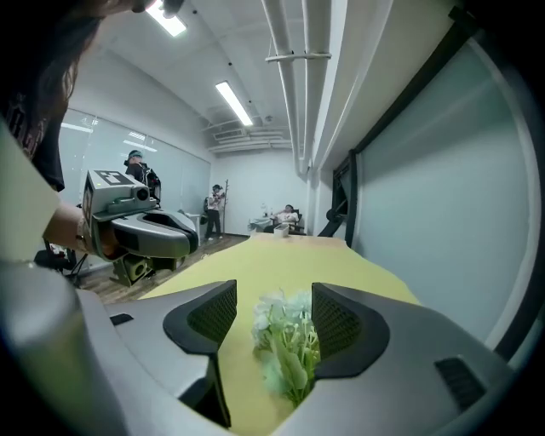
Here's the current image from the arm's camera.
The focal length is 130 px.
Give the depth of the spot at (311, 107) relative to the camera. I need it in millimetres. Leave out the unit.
1031
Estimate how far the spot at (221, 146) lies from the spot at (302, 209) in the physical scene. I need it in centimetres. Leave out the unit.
304.5
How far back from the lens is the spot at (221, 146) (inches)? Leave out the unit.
132.5
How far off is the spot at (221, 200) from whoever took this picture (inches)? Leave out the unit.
143.9
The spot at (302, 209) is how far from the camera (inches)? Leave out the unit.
141.5
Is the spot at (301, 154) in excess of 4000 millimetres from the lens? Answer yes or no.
No
